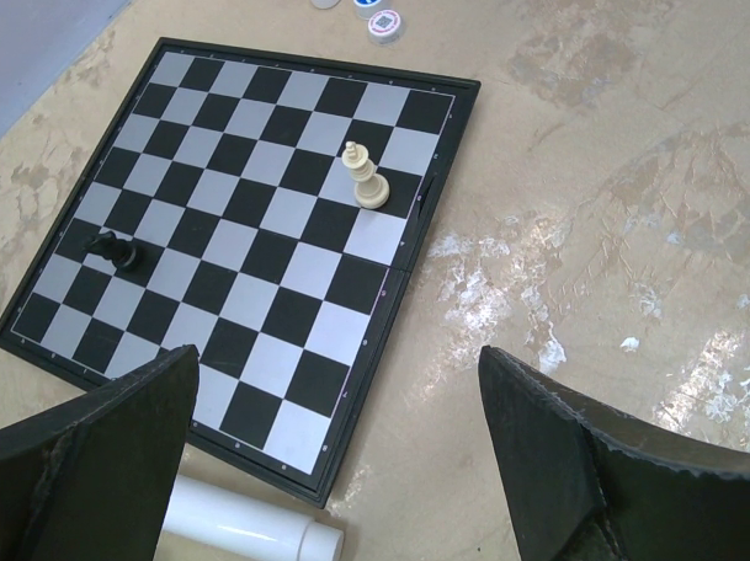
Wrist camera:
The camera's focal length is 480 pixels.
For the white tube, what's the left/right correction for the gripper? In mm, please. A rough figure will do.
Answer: left by 89 mm
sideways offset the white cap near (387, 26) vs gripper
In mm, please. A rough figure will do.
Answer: right by 31 mm
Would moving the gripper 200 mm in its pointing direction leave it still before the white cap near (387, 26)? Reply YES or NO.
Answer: YES
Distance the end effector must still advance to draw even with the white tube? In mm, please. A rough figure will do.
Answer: 7 mm
